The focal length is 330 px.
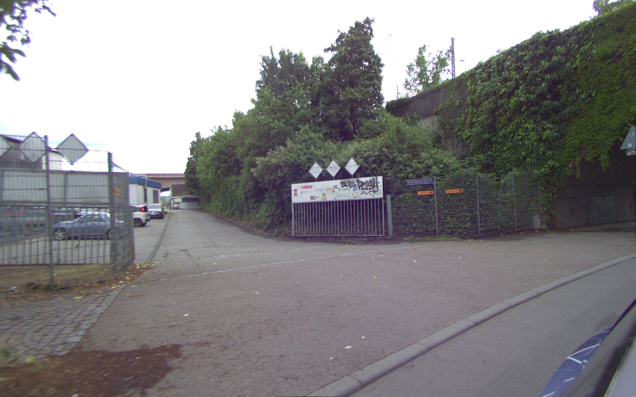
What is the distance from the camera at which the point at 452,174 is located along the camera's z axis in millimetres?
12102

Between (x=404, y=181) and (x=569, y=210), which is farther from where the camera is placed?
(x=569, y=210)

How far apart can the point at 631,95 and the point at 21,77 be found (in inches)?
656

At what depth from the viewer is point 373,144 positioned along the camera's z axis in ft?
49.3

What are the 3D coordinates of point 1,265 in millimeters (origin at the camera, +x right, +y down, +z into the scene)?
(-7619, 1668, 8015)

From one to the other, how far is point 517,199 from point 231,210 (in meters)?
21.4

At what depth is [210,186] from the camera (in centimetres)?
4384

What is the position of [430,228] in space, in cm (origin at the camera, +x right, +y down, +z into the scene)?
(442, 123, 1250)

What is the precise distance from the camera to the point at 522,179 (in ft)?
44.3

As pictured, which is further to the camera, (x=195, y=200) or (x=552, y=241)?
(x=195, y=200)

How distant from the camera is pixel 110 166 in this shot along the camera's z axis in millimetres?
6177

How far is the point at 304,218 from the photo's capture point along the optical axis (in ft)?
53.4

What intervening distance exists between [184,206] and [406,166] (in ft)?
193

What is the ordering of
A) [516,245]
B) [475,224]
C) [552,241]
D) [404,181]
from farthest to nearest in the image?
[404,181], [475,224], [552,241], [516,245]

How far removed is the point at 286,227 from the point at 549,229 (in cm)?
1154

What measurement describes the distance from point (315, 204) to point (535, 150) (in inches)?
390

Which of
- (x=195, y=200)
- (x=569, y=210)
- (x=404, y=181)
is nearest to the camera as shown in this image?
(x=404, y=181)

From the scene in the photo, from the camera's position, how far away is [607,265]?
701 cm

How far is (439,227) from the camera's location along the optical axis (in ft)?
40.4

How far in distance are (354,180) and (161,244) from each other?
8852mm

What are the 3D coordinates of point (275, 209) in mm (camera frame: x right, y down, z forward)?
(-2104, 776, 18008)

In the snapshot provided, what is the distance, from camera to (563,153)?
13.5 meters
